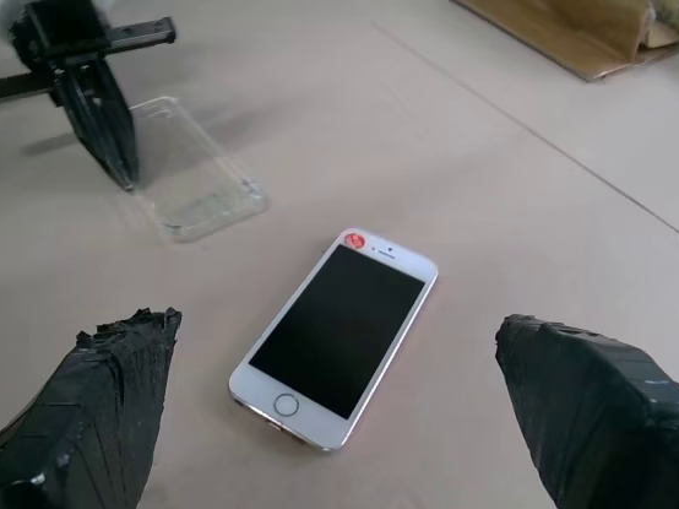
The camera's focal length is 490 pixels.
A gripper closing on the phone needs an opening of about 0.056 m.
From the look of it, the phone is 0.222 m from the camera.
